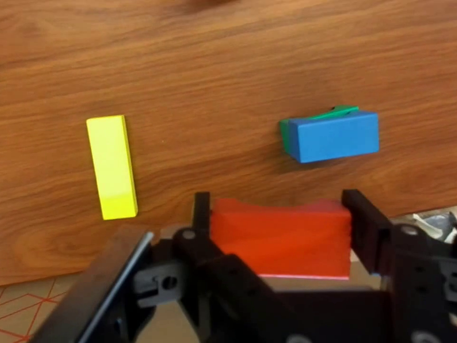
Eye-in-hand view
Input: Which side of the yellow bar is the orange-red arch block at [282, 240] on, left or right?
Options: right | left
Output: right
Input: A person stands in front of the camera, facing it. Which of their hands, left or right, is nearer to the yellow bar?
Options: right | left
Output: right
Input: If you read the image row by row starting at the bottom edge, which of the orange-red arch block at [282, 240] or the yellow bar comes up first?
Options: the yellow bar | the orange-red arch block
Output: the orange-red arch block
Input: Which fits the blank to make this true, closer to or farther from: 'the yellow bar is ___ the camera than the orange-red arch block at [282, 240]'?
Options: farther from | closer to
Output: farther from
Input: If the camera were focused on the orange-red arch block at [282, 240], would switching to the yellow bar mean focusing nearer?
Options: no | yes
Output: no
